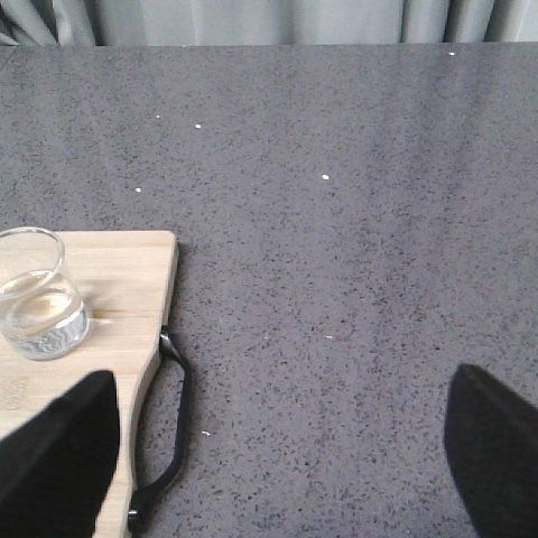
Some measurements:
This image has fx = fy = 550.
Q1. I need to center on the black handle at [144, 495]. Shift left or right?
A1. Left

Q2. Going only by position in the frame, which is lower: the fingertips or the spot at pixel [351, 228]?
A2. The fingertips

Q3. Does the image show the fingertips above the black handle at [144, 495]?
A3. Yes

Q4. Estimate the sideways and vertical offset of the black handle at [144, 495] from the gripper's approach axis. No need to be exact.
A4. Left: 3 in and down: 5 in

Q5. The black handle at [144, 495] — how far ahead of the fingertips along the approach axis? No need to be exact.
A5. About 4 in

